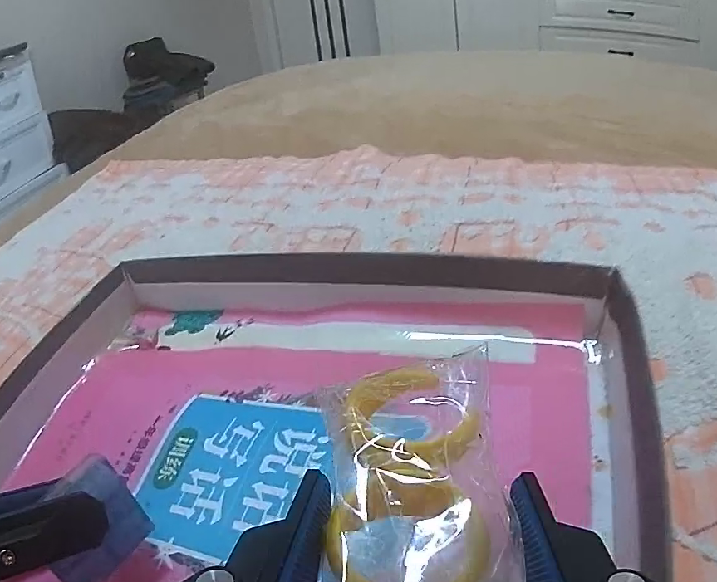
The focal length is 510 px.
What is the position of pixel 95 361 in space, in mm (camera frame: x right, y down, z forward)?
(-167, 39, 291)

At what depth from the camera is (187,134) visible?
836 mm

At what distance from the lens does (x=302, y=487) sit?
0.105 metres

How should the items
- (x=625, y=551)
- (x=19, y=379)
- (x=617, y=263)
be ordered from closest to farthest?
(x=625, y=551), (x=19, y=379), (x=617, y=263)

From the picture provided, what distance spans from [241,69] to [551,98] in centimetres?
275.0

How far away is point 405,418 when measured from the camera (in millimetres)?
122

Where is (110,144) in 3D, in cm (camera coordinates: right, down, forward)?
(-85.0, -51.6, 154.8)

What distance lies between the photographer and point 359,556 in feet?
0.304

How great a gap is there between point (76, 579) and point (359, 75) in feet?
3.910

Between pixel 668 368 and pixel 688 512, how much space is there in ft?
0.263

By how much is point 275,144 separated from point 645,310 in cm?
51.8

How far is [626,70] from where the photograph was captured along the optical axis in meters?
1.024

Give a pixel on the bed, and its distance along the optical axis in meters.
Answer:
(591,129), 0.572 meters

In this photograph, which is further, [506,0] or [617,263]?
[506,0]

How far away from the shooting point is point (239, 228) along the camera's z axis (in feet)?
1.357

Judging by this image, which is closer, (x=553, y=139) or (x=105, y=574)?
(x=105, y=574)

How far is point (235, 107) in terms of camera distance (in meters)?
1.000

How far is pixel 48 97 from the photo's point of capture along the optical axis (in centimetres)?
172.3
